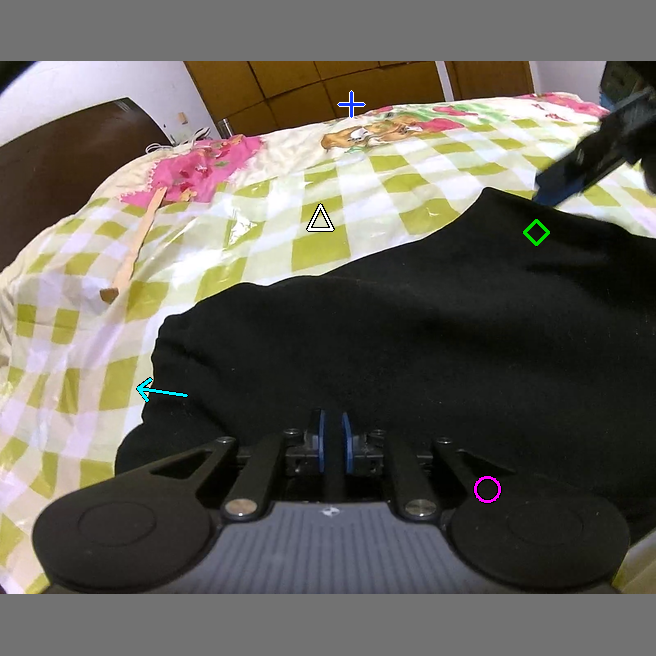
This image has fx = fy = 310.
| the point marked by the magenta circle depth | 2.4 inches |
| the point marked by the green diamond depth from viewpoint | 7.2 inches |
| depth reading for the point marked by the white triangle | 13.5 inches |
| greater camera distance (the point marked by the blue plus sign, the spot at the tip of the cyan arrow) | The point marked by the blue plus sign |
